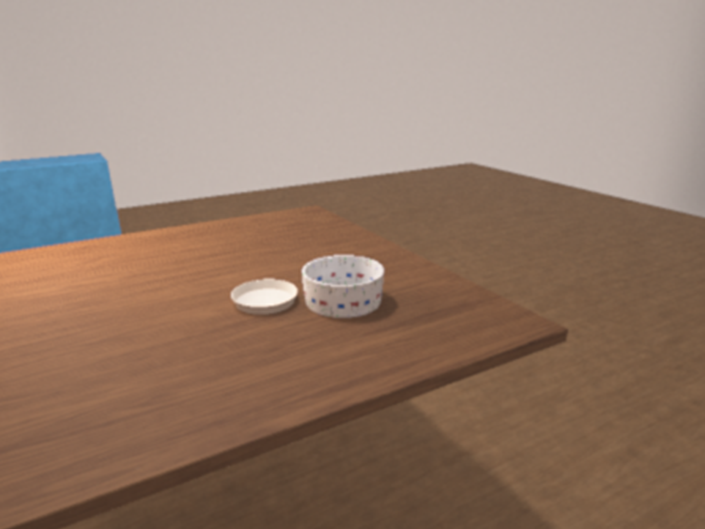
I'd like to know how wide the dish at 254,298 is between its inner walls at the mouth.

5.5 inches

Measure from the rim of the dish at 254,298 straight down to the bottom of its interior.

0.8 inches

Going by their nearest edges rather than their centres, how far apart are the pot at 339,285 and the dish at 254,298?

0.7 inches

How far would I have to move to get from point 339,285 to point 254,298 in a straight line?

9.0 inches

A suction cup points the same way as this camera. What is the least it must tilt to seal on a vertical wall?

21 degrees

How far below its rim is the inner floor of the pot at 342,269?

2.7 inches

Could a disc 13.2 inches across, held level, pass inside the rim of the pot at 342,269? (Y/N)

N

